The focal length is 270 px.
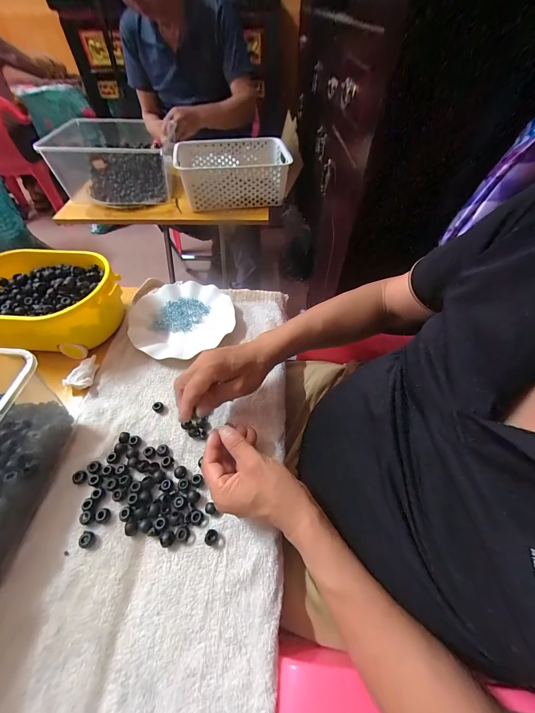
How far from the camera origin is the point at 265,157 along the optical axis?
2.869 ft

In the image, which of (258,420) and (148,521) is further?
(258,420)

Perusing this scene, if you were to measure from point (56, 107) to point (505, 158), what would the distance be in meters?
1.713

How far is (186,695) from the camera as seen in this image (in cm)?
24.3

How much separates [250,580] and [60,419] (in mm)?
302

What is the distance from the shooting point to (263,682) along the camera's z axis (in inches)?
9.68

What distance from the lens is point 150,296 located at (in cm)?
51.9

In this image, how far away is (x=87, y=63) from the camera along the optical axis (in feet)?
4.210

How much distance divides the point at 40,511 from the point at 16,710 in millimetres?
167

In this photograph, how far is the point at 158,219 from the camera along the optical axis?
791mm

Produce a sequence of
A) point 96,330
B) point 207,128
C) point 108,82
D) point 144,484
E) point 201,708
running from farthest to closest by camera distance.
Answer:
point 108,82 → point 207,128 → point 96,330 → point 144,484 → point 201,708

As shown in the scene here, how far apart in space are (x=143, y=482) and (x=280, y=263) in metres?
1.065

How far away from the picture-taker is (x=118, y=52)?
3.735ft

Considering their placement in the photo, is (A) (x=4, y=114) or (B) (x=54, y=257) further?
(A) (x=4, y=114)

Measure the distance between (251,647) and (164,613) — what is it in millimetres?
91

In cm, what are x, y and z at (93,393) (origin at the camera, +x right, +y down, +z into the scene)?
(-26.9, 5.8, 42.1)

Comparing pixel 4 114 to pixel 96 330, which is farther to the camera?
pixel 4 114

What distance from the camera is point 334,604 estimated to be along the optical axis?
233 millimetres

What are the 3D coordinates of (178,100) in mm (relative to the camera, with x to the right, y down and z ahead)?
(-455, -1307, 1389)

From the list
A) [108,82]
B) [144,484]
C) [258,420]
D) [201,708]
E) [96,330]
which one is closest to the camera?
[201,708]

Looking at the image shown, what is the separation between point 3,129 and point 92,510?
1806 mm

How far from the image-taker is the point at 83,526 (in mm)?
314

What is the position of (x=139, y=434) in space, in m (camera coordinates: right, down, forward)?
(-0.180, 0.109, 0.384)
